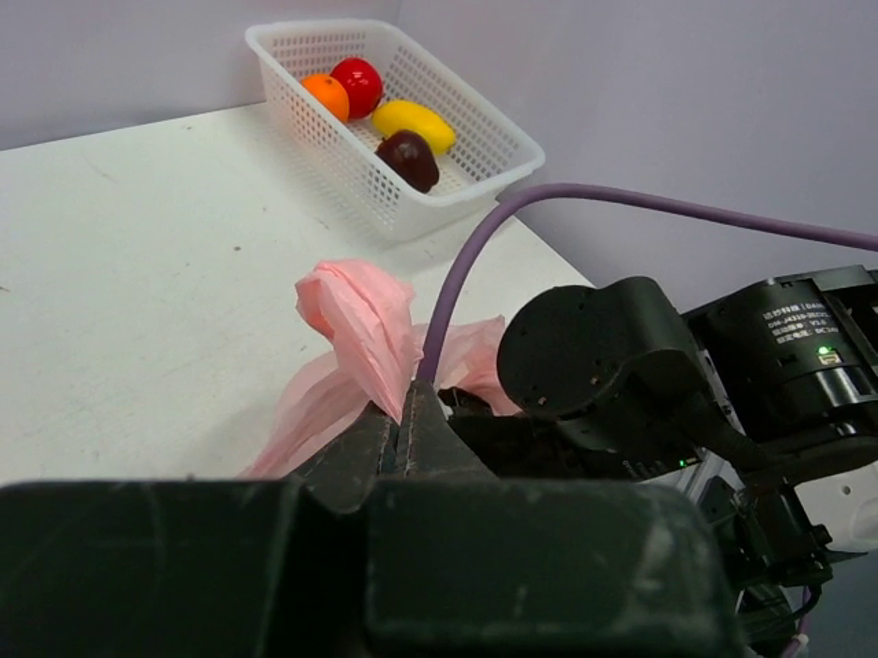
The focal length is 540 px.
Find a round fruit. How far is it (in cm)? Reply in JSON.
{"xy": [358, 76], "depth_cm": 73.1}
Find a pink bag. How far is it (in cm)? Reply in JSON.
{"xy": [351, 300], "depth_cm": 14.7}
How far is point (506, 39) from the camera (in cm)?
73.2
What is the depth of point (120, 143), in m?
0.606
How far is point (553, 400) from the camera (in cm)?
20.3
